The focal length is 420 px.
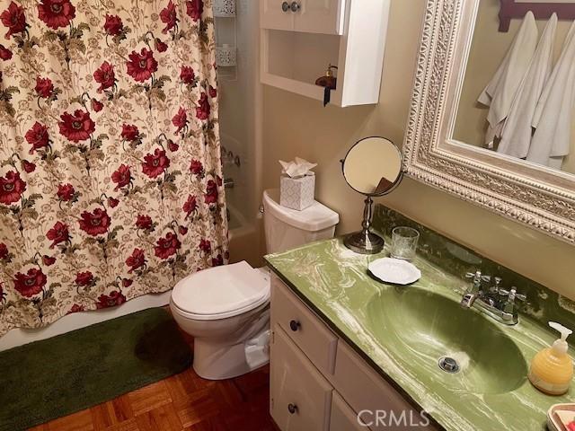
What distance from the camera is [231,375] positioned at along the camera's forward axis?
1.94 metres

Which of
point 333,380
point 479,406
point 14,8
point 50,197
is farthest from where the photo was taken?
point 50,197

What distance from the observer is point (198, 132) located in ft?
6.74

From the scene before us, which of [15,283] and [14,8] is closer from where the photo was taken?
[14,8]

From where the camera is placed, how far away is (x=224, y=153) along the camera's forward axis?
261 centimetres

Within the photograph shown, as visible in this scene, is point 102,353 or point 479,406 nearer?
point 479,406

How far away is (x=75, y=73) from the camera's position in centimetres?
170

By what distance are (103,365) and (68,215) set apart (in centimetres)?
71

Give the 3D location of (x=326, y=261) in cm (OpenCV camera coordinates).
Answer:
(13, 15, 136)

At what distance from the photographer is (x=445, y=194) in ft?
4.27

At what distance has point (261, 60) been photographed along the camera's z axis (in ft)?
5.62

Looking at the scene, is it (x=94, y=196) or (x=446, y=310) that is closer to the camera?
(x=446, y=310)

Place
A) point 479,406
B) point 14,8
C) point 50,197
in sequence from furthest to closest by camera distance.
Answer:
point 50,197 > point 14,8 > point 479,406

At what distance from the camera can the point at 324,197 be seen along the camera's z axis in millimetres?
1835

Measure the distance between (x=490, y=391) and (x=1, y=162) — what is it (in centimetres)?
188

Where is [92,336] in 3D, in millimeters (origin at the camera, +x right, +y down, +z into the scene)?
(-990, 612, 2133)

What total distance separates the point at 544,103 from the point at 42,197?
1.86 m

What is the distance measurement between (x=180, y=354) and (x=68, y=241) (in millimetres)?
746

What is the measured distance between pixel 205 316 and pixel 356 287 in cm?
70

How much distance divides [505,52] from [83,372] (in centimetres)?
206

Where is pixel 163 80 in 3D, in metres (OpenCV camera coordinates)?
(-0.55, -0.60, 1.88)

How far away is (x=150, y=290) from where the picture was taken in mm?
2293

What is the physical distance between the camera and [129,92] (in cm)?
183
